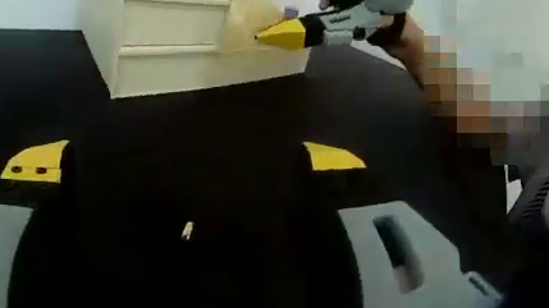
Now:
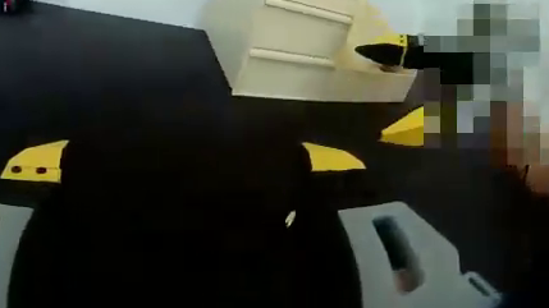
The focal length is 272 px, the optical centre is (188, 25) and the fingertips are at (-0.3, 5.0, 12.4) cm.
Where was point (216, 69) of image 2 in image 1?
[95, 73]
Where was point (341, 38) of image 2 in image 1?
[213, 22]
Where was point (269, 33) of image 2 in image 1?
[135, 30]
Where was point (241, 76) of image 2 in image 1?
[116, 77]
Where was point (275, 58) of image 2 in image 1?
[145, 53]
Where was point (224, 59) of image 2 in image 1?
[101, 61]
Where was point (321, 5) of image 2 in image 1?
out of view
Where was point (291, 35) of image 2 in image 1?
[157, 26]
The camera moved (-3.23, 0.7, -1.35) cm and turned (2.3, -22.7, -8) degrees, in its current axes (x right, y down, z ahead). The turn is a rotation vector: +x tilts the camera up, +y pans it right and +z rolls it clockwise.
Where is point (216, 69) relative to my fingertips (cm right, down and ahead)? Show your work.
Same point in image 1: (95, 73)
Lens distortion: too large to triangulate
Estimated depth ≈ 36.5 cm
Right of the camera = (x - centre x) * depth / focal length = (216 - 188) * 36.5 / 272 = 3.8 cm
Down from the camera = (y - centre y) * depth / focal length = (69 - 25) * 36.5 / 272 = 5.9 cm
From the fingertips = (right, down, depth) - fingertips = (3.8, 5.9, 36.5) - (-0.3, 5.0, 12.4) = (4.1, 0.9, 24.1) cm
Between the fingers? no
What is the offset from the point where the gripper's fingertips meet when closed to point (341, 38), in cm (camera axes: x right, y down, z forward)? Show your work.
Same point in image 1: (213, 22)
Lens distortion: too large to triangulate
Estimated depth ≈ 29.7 cm
Right of the camera ≈ 18.8 cm
Down from the camera ≈ 1.6 cm
From the fingertips = (right, down, depth) - fingertips = (18.8, 1.6, 29.7) - (-0.3, 5.0, 12.4) = (19.1, -3.4, 17.3) cm
Between the fingers? no
